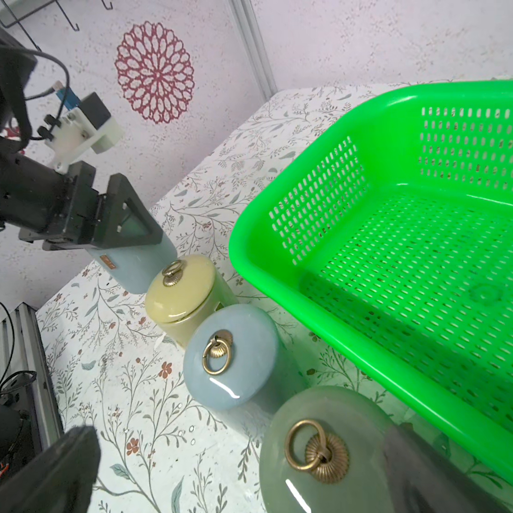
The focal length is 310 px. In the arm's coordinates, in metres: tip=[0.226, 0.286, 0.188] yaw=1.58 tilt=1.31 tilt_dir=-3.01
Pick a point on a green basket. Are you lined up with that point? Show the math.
Green basket: pixel (466, 236)
Going straight down, the gripper lands at: (317, 510)
Offset right in the picture ≈ 0.164 m
Offset up in the picture ≈ 0.210 m
Picture right, in the arm's axes = (cos(yaw), sin(yaw)) = (cos(1.58), sin(1.58)) = (-0.009, 1.000)
Picture up, in the arm's axes = (-sin(yaw), cos(yaw)) = (-1.000, -0.009)
Move = offset right × picture right + offset up × picture up = 0.164 × (-0.009, 1.000) + 0.210 × (-1.000, -0.009) = (-0.211, 0.162) m
Target = tip + move = (0.226, 0.286) + (-0.211, 0.162) = (0.015, 0.448) m
Distance to move = √((-0.211)² + 0.162²) = 0.266 m
Lined up (within 0.02 m)? 0.266 ≥ 0.02, so no
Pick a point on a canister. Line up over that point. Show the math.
Canister: pixel (242, 376)
Going straight down, the gripper lands at: (317, 510)
Offset right in the picture ≈ -0.040 m
Offset up in the picture ≈ 0.075 m
Picture right, in the arm's axes = (cos(yaw), sin(yaw)) = (cos(1.58), sin(1.58)) = (-0.009, 1.000)
Picture up, in the arm's axes = (-sin(yaw), cos(yaw)) = (-1.000, -0.009)
Move = offset right × picture right + offset up × picture up = -0.040 × (-0.009, 1.000) + 0.075 × (-1.000, -0.009) = (-0.075, -0.041) m
Target = tip + move = (0.226, 0.286) + (-0.075, -0.041) = (0.151, 0.245) m
Distance to move = √((-0.075)² + (-0.041)²) = 0.085 m
Lined up before moving (within 0.02 m)? 0.085 ≥ 0.02, so no
